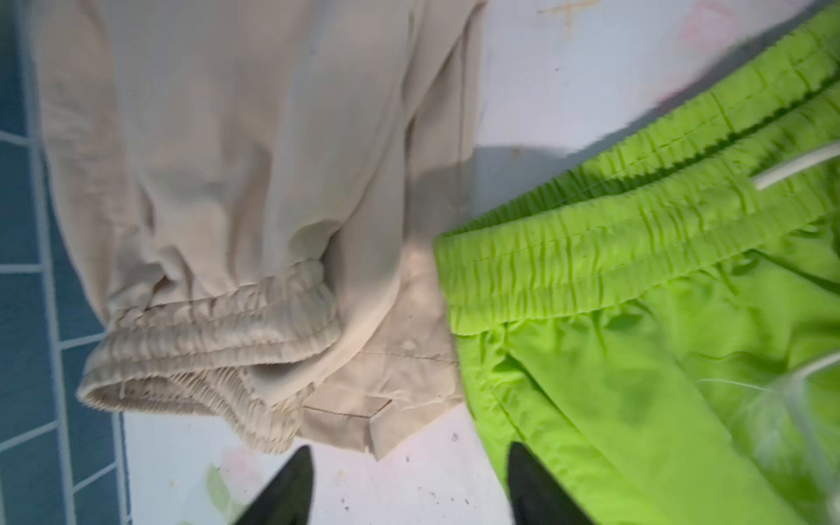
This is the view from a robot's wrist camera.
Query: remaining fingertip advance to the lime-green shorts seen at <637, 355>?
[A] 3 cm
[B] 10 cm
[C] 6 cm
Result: C
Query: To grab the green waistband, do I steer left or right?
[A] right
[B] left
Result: A
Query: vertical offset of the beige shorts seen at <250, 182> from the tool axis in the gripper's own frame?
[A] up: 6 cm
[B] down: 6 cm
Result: A
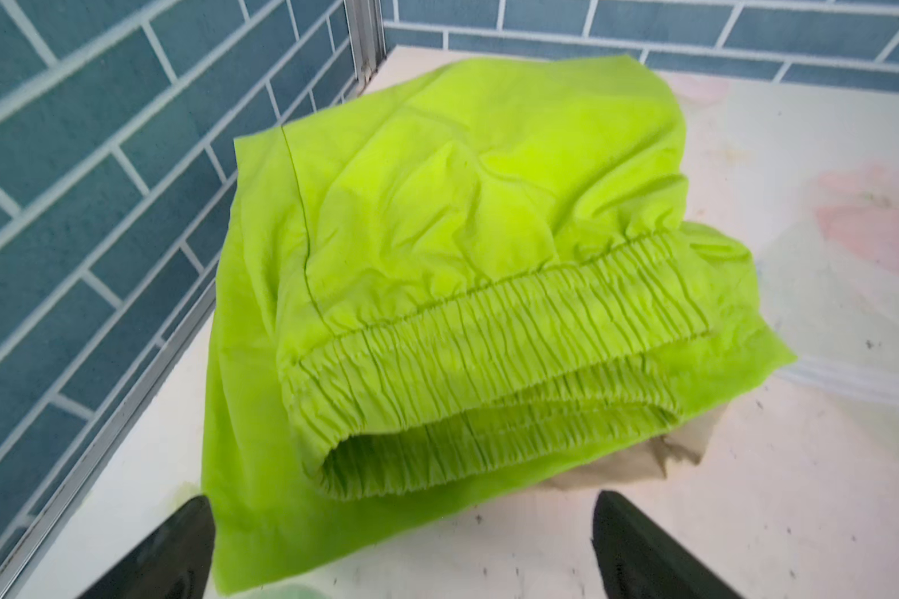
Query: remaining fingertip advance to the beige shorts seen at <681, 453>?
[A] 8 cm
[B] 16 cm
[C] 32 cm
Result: A
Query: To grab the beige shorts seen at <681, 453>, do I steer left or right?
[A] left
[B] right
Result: B
